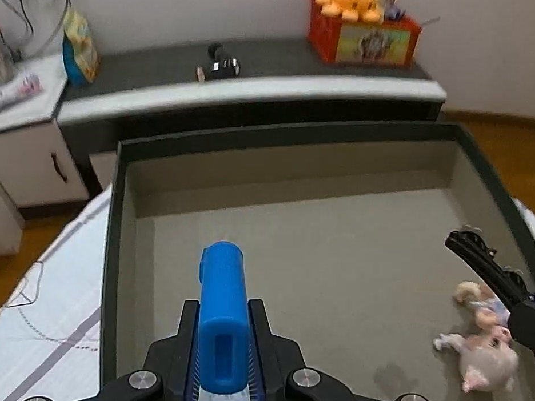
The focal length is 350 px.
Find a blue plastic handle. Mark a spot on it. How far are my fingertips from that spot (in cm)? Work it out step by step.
Where the fingertips would meet: pixel (218, 311), depth ≈ 13.1 cm
Blue plastic handle: pixel (222, 335), depth ≈ 9.6 cm
Forward = object depth − fingertip depth = 9.6 − 13.1 = -3.5 cm
Right of the fingertips ≈ 0.1 cm
Down from the fingertips ≈ -0.2 cm
Distance = √(forward² + right² + down²) = √((-3.5)² + 0.1² + (-0.2)²) = 3.5 cm
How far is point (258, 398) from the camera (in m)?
0.076
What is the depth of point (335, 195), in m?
0.265
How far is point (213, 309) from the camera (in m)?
0.099
